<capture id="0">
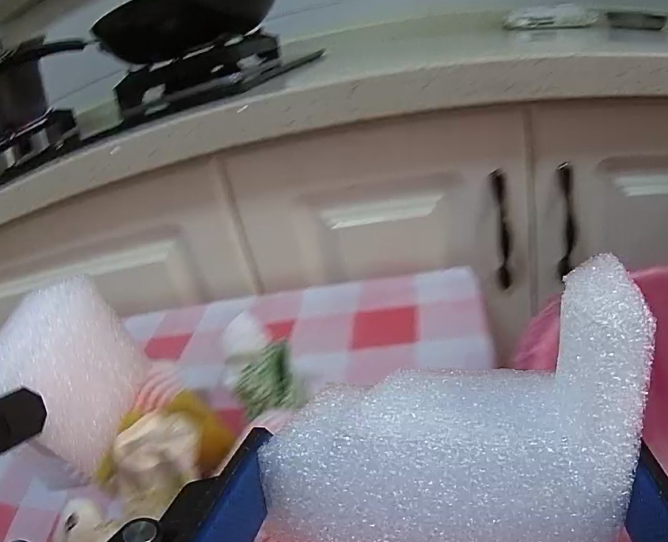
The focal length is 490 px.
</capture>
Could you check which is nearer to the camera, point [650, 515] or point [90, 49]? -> The nearer one is point [650, 515].
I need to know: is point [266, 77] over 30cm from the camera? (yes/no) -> yes
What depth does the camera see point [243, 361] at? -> I'd say 33.3cm.
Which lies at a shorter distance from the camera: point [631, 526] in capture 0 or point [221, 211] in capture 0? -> That's point [631, 526] in capture 0.
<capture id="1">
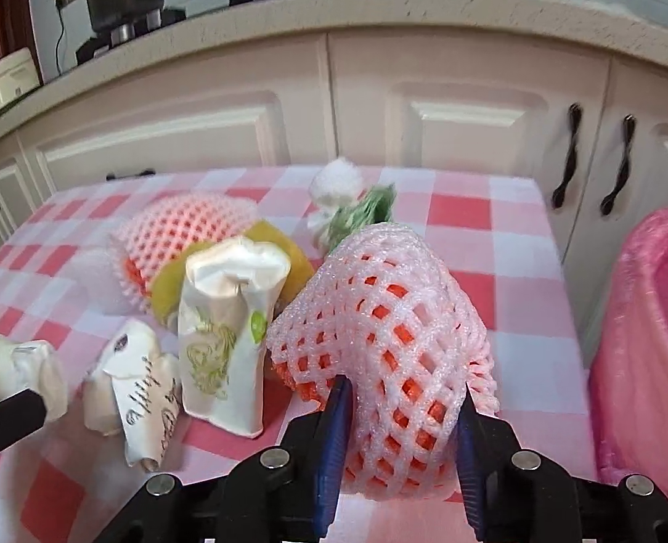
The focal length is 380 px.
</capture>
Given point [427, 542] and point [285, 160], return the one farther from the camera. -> Looks like point [285, 160].
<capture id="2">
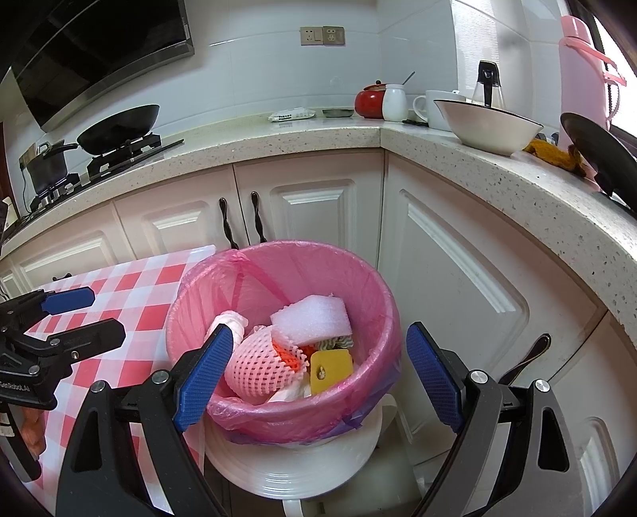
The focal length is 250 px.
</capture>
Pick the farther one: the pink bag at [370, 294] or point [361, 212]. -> Point [361, 212] is farther.
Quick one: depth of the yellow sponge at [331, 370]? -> Approximately 27.5cm.
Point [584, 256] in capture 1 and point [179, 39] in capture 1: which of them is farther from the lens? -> Point [584, 256] in capture 1.
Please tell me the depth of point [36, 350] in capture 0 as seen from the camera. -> The depth is 17.0cm.
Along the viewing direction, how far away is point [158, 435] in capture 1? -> Roughly 17.1cm from the viewpoint.
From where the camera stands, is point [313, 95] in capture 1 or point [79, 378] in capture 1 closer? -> Point [79, 378] in capture 1 sits closer.
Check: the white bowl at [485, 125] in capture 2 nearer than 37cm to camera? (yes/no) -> yes
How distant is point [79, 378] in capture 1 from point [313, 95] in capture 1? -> My estimate is 35.7cm.
